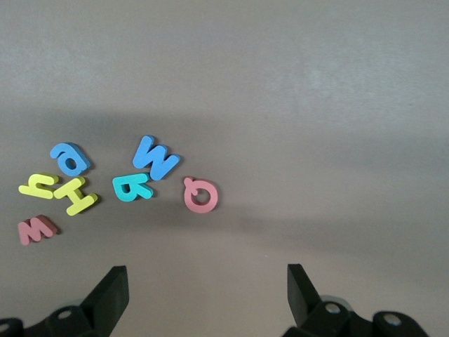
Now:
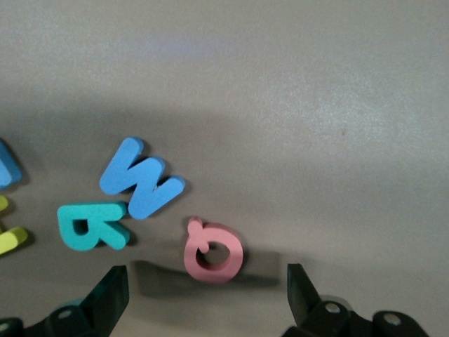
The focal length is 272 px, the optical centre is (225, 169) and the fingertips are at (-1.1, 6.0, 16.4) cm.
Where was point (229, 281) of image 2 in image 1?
[213, 211]
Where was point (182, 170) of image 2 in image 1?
[177, 151]
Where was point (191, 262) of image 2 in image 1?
[188, 201]
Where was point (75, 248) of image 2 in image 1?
[125, 201]
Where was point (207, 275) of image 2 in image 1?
[198, 208]
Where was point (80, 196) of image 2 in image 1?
[123, 172]
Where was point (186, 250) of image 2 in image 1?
[185, 195]
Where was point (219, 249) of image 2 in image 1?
[204, 192]
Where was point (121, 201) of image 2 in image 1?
[145, 172]
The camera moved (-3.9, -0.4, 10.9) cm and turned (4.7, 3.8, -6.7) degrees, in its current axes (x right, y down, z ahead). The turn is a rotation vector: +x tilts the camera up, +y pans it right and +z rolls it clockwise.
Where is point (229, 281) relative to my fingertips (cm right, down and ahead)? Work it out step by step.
In image 1: (213, 211)
Lens distortion: small
Corrected for the turn = (213, 211) rotated by (-4.7, -3.8, 6.7) degrees = (188, 232)
Shift in y = 232 - 281 = -49 px
Pixels from centre = 232 - 169 = 63 px
Depth = (focal length × move down - pixels from centre × move ahead) / shift = (272 × (-0.4) - 63 × 10.9) / (-49) = (-108.8 - 686.7) / (-49) = -795.5 / (-49) = 16.2 cm
Right of the camera = (x - centre x) × depth / focal length = (229 - 225) × 16.2 / 272 = 0.2 cm
Down from the camera = (y - centre y) × depth / focal length = (281 - 169) × 16.2 / 272 = 6.7 cm
From the fingertips = (right, down, depth) - fingertips = (0.2, 6.7, 16.2) - (-1.1, 6.0, 16.4) = (1.3, 0.7, -0.2) cm
Between the fingers? yes
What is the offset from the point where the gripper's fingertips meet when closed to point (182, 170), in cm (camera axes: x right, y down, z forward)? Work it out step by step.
In image 1: (177, 151)
Lens distortion: small, but the point shifts too little to triangulate reliably
Estimated depth ≈ 14.7 cm
Right of the camera = (x - centre x) × depth / focal length = (182 - 225) × 14.7 / 272 = -2.3 cm
Down from the camera = (y - centre y) × depth / focal length = (170 - 169) × 14.7 / 272 = 0.1 cm
From the fingertips = (right, down, depth) - fingertips = (-2.3, 0.1, 14.7) - (-1.1, 6.0, 16.4) = (-1.2, -5.9, -1.7) cm
Between the fingers? no
